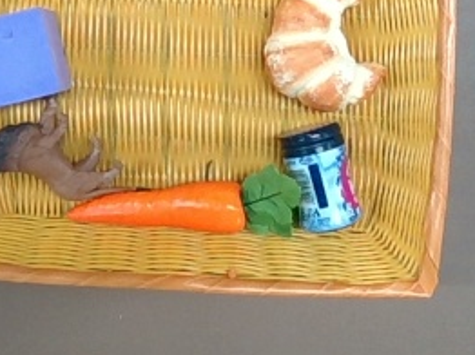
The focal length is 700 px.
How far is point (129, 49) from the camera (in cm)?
55.4
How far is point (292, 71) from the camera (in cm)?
51.3
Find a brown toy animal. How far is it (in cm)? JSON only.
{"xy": [19, 145], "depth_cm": 53.6}
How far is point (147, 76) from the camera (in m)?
0.557
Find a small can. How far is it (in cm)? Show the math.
Pixel: (314, 153)
Edge pixels: (308, 129), (335, 228)
Size in pixels = √((335 - 308)² + (228 - 129)²) = 103 px
Actual size ≈ 7.7 cm
Depth = focal length · actual size / size in pixels = 700 · 7.7 / 103 = 52.3 cm
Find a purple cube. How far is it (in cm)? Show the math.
Pixel: (15, 53)
Edge pixels: (7, 16), (26, 100)
Size in pixels = √((26 - 7)² + (100 - 16)²) = 86 px
Actual size ≈ 6.1 cm
Depth = focal length · actual size / size in pixels = 700 · 6.1 / 86 = 49.7 cm
